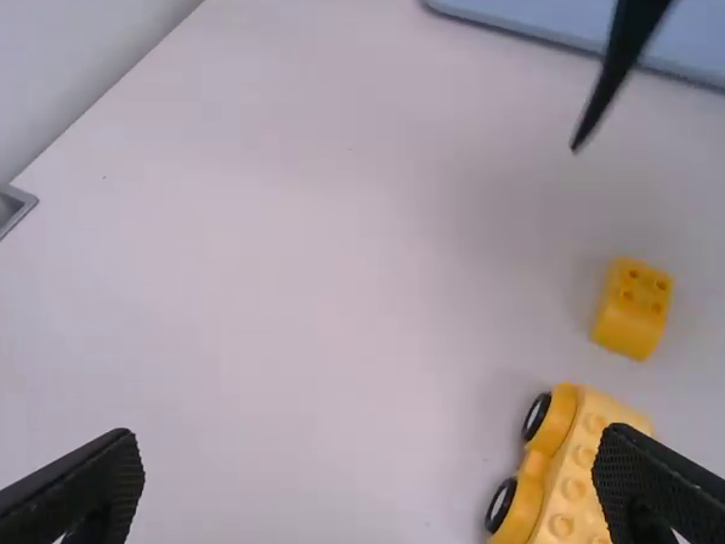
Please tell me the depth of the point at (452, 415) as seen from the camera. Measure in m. 0.25 metres, roughly.
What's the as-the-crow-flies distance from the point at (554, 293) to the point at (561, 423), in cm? Around 10 centimetres, point to point.
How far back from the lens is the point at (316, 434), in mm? The depth is 249 millimetres.
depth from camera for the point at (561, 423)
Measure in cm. Roughly 22 centimetres from the viewpoint.
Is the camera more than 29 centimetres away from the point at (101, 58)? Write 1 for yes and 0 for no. 1
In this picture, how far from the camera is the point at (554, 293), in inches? 11 inches from the camera.
